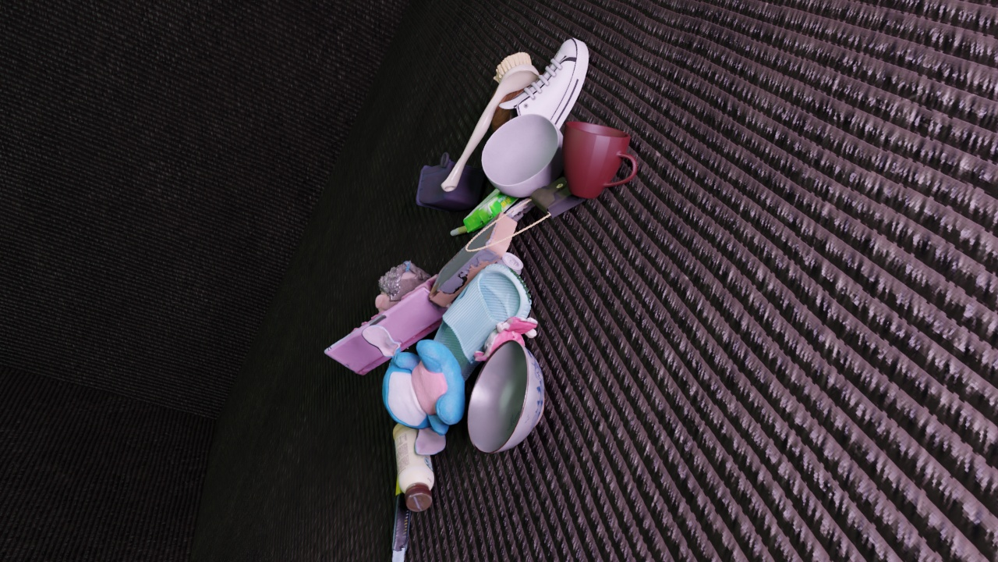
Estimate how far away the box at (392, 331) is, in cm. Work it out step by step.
Edge pixels: (324, 352), (436, 277)
Actual size ≈ 24.1 cm
Apparent size = √((436 - 324)² + (352 - 277)²) = 135 px
Focal length ≈ 720 px
Distance from the camera = focal length · actual size / apparent size = 720 · 24.1 / 135 = 128.5 cm
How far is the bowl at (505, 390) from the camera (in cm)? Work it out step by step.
Edge pixels: (524, 345), (480, 451)
Actual size ≈ 14.7 cm
Apparent size = √((524 - 480)² + (451 - 345)²) = 115 px
Distance from the camera = focal length · actual size / apparent size = 720 · 14.7 / 115 = 92.0 cm
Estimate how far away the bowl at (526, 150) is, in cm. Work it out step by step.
Edge pixels: (521, 115), (521, 197)
Actual size ≈ 12.8 cm
Apparent size = 197 - 115 = 82 px
Distance from the camera = focal length · actual size / apparent size = 720 · 12.8 / 82 = 112.4 cm
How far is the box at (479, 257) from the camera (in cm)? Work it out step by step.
Edge pixels: (432, 302), (533, 204)
Actual size ≈ 22.6 cm
Apparent size = √((533 - 432)² + (302 - 204)²) = 141 px
Distance from the camera = focal length · actual size / apparent size = 720 · 22.6 / 141 = 115.4 cm
